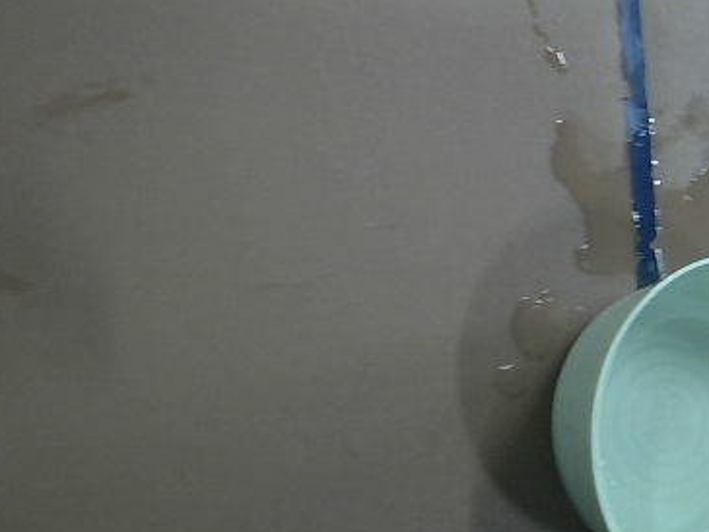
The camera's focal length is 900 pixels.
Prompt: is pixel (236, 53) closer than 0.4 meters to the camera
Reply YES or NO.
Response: YES

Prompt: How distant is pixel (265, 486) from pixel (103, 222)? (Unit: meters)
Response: 0.097 meters

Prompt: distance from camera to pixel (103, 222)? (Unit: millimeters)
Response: 278 millimeters

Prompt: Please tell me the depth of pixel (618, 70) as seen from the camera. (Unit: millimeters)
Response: 335 millimeters

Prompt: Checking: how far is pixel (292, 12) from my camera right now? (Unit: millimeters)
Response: 298 millimeters

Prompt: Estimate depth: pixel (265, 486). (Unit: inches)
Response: 11.4 inches

